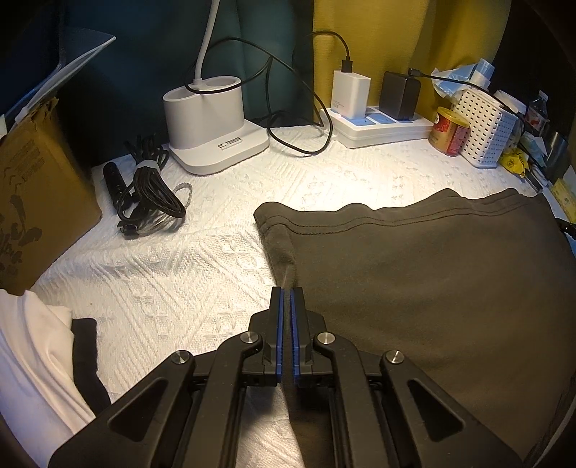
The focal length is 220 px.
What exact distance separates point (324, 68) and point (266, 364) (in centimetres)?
29.5

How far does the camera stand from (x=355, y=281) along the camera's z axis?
125 millimetres

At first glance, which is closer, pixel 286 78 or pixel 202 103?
pixel 202 103

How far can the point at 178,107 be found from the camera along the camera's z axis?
0.17 m

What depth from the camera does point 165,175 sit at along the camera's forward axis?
200 millimetres

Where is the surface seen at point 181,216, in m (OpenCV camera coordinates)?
(-0.082, -0.017, 0.159)

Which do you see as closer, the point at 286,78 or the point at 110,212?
the point at 110,212

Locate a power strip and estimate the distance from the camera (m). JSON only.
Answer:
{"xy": [378, 126], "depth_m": 0.231}

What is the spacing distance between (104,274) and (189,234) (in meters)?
0.08

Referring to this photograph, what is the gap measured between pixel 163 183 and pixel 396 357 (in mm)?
207

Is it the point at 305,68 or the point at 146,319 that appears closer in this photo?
the point at 146,319

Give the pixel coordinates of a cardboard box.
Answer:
[39, 201]

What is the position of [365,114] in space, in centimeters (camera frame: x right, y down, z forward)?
(10.6, -16.6, 25.0)

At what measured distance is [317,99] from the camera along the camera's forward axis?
0.23m

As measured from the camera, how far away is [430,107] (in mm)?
272

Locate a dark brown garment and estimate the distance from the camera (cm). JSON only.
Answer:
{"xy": [413, 281], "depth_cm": 12.4}

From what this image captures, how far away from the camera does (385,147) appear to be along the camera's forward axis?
0.813 feet

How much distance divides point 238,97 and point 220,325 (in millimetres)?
228

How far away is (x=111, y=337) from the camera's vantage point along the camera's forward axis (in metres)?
0.10

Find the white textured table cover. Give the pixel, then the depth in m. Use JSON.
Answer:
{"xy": [179, 259], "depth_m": 0.139}

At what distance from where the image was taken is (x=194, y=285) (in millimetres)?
131
